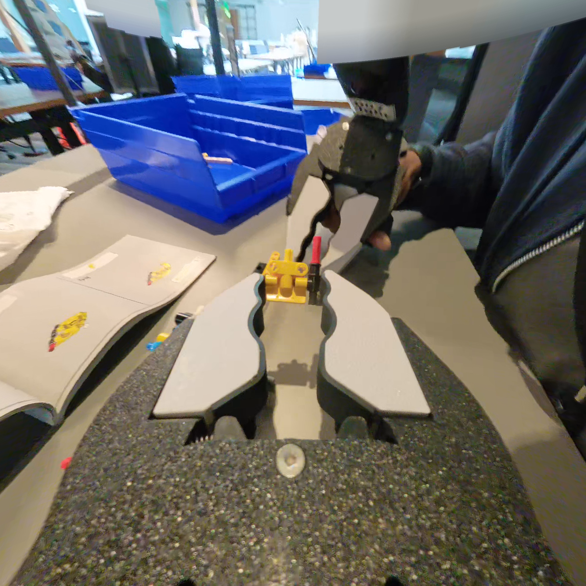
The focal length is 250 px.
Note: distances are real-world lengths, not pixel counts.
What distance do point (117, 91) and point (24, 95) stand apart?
67.7cm

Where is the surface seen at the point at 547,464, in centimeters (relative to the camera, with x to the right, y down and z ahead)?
(15.5, 10.4, 15.0)

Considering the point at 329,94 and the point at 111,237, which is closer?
the point at 111,237

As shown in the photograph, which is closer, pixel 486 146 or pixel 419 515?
pixel 419 515

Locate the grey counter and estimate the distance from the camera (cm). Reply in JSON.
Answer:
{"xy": [104, 218], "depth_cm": 34.2}

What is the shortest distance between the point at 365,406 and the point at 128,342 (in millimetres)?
208

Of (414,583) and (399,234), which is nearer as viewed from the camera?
(414,583)

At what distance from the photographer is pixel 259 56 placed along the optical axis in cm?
449.0

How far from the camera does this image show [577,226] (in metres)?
0.17

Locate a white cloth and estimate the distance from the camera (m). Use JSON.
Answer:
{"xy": [25, 212], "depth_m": 0.308}

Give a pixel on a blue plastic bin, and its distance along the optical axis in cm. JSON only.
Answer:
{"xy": [177, 158], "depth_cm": 29.3}

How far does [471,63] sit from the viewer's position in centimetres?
56.1

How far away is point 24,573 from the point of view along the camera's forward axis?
0.04 meters

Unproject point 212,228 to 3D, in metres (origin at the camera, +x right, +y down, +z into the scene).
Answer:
(-0.109, -0.087, 0.332)

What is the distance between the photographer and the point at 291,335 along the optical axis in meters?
0.21

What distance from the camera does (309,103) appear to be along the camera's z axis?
4.888 feet

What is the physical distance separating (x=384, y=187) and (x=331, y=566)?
228 mm

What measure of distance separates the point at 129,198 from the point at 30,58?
697.6cm

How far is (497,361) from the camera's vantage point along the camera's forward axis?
0.653 feet

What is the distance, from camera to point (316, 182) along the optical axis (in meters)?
0.23
